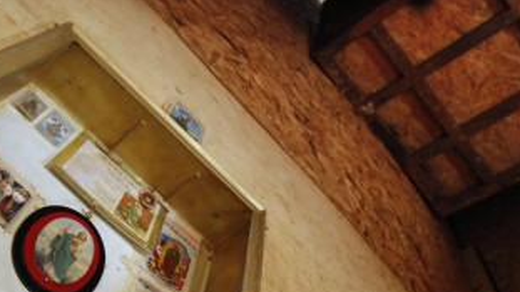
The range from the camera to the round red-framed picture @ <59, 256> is 0.55 metres.
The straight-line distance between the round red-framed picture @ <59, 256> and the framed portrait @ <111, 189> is 0.13 metres.
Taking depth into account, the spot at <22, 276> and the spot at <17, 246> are 0.03 metres apart.
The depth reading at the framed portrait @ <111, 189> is 0.66 metres.
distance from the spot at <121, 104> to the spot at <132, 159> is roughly 0.07 metres
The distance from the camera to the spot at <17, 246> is 0.52 metres.
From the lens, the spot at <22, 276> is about 0.51 metres away.
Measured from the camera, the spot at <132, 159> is 0.72 metres away.
